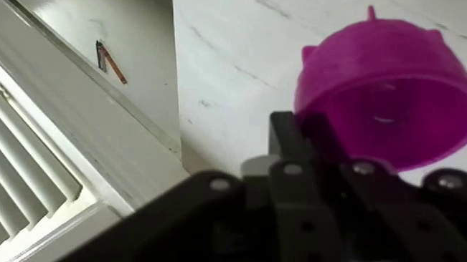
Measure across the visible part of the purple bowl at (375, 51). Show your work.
Real size ~ 4.7 cm
Edge pixels: (319, 140), (452, 51)
Size in the image = sqrt((452 - 319)**2 + (140 - 51)**2) = 160 px
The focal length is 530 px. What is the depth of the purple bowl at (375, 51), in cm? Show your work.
Distance = focal length * real size / size in the image = 530 * 4.7 / 160 = 15.6 cm
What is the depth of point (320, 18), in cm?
26.5
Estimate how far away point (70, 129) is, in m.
0.494
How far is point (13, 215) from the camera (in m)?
0.470
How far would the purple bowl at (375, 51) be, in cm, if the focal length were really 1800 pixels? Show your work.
Distance = focal length * real size / size in the image = 1800 * 4.7 / 160 = 52.9 cm
